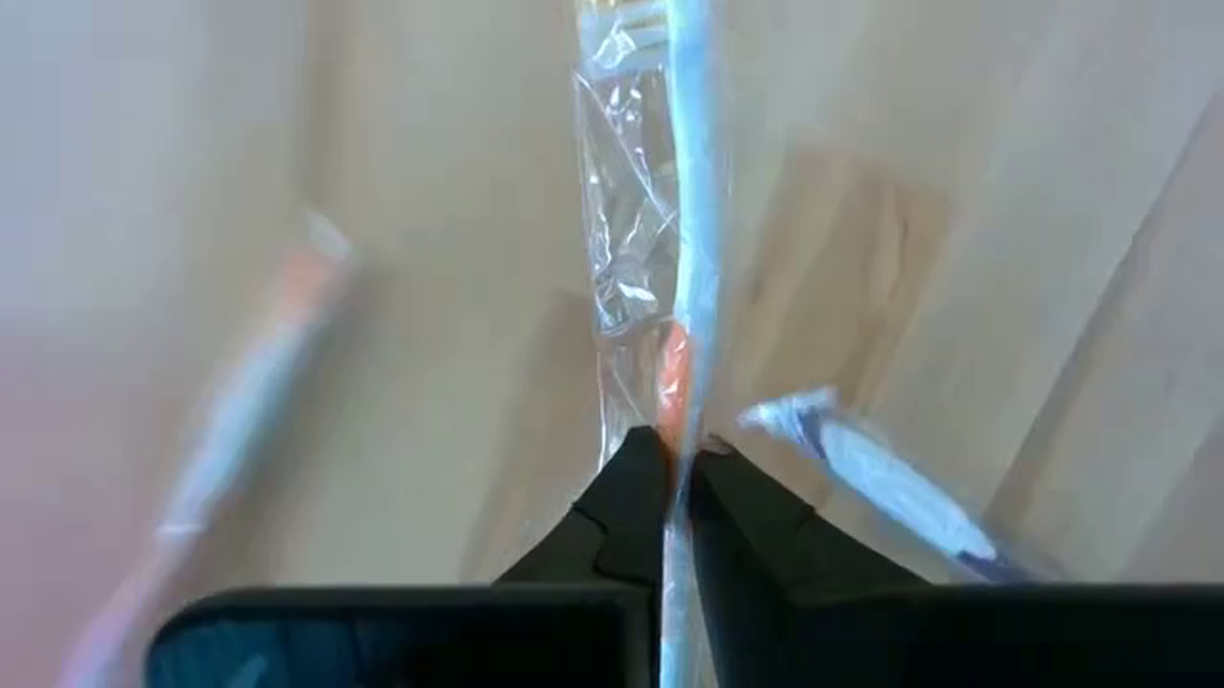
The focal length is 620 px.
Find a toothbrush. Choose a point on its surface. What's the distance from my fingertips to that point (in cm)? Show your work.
Where the fingertips would meet: at (674, 458), depth: about 11.0 cm
Toothbrush: at (312, 278), depth: about 14.0 cm
Forward = object depth - fingertip depth = 14.0 - 11.0 = 3.0 cm
Right of the fingertips: about -7.9 cm
Down from the fingertips: about -3.5 cm
Straight-line distance = sqrt(forward^2 + right^2 + down^2) = sqrt(3.0^2 + (-7.9)^2 + (-3.5)^2) = 9.1 cm
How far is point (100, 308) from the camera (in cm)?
14.0
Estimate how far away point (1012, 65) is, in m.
0.132
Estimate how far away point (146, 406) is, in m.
0.147
